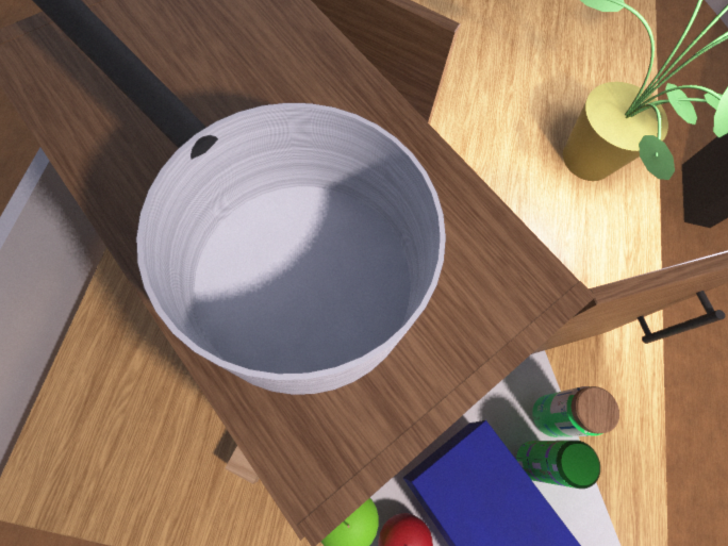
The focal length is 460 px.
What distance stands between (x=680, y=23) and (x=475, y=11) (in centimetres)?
192.5

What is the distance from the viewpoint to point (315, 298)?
341mm

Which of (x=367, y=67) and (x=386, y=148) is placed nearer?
(x=386, y=148)

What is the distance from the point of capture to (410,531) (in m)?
0.566

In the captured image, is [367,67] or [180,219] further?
[367,67]

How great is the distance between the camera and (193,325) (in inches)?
11.79

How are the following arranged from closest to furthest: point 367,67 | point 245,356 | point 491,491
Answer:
point 245,356
point 367,67
point 491,491

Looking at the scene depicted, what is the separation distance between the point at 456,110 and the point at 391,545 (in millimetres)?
723

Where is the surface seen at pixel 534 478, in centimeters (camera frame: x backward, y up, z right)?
(-61.8, -27.5, 22.8)

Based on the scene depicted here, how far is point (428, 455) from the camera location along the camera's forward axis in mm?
654

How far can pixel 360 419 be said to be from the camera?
31.7 centimetres

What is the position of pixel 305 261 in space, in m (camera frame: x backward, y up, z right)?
(-0.350, 0.009, -0.044)

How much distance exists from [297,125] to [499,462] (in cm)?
48.7

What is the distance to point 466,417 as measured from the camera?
67.5 cm

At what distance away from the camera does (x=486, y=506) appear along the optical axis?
56.5 cm

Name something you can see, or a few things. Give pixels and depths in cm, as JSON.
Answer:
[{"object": "jar", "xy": [576, 412], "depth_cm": 56.0}, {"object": "can", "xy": [560, 462], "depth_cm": 53.5}, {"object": "box", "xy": [497, 516], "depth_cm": 56.2}, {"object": "pot", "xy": [269, 221], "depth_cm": 35.9}]

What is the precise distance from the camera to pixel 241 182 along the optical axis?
339 millimetres

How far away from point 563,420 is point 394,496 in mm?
247
